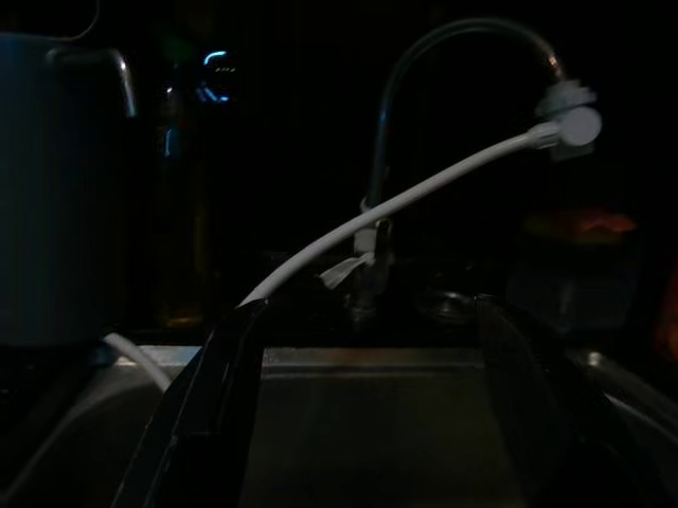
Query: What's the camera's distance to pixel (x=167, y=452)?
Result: 2.4 inches
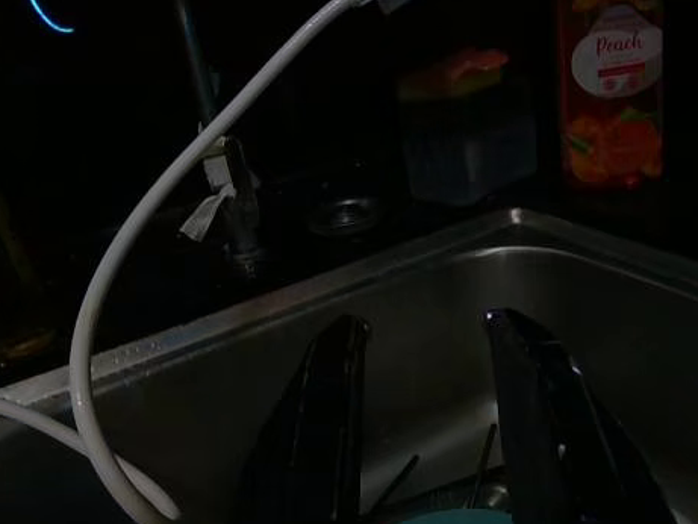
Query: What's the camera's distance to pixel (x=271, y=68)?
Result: 16.2 inches
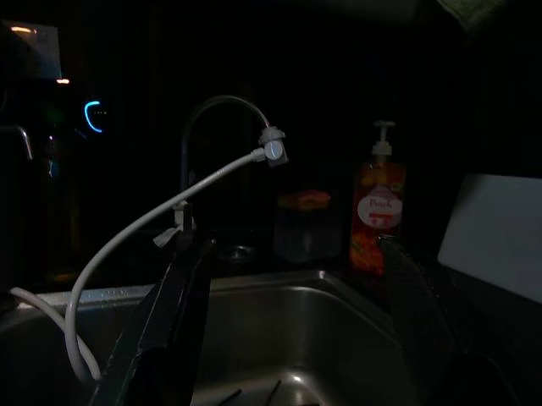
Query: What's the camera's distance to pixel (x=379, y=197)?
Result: 23.9 inches
